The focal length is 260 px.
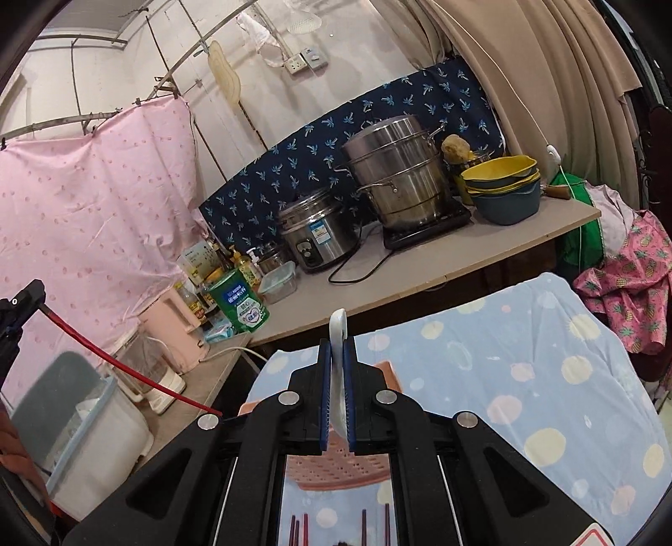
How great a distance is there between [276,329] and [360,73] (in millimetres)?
1120

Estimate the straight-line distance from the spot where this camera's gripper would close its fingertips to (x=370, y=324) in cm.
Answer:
55.3

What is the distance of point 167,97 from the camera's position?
874 millimetres

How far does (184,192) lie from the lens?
1.073 meters

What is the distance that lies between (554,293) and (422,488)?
49.3 centimetres

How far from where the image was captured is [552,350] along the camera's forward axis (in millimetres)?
273

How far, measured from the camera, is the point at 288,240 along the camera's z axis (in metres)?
0.927

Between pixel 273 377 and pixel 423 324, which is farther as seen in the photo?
pixel 273 377

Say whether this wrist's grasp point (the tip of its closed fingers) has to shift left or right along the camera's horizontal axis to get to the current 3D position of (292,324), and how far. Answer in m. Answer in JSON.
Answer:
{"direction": "left", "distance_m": 0.126}

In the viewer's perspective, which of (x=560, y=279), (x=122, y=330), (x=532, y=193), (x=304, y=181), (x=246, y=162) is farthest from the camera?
(x=246, y=162)

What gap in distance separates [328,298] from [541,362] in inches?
22.18

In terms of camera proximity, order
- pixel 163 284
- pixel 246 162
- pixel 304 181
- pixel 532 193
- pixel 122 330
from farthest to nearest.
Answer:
pixel 246 162
pixel 304 181
pixel 163 284
pixel 122 330
pixel 532 193

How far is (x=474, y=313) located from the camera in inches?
17.12

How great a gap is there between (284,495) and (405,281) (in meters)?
0.515

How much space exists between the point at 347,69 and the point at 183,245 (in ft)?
3.741

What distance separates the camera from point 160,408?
52.9 centimetres

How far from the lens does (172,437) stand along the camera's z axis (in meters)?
0.427

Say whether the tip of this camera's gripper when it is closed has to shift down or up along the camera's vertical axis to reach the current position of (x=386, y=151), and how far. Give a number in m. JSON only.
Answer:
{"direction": "up", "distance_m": 0.392}

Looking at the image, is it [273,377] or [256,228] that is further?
[256,228]

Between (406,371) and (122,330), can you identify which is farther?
(122,330)

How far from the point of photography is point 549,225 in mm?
476

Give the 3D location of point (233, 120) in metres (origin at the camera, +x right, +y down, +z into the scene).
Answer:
(-0.525, -0.815, 1.055)

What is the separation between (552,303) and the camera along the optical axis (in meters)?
0.338

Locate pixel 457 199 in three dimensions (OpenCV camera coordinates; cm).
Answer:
(43.0, -29.8, 83.8)

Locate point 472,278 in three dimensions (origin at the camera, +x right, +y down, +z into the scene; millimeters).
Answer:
(377, -10, 661)

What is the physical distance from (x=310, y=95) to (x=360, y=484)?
52.49 inches

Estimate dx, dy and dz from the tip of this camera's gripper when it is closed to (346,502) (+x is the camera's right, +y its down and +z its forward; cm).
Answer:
(1.0, 24.2, 11.3)
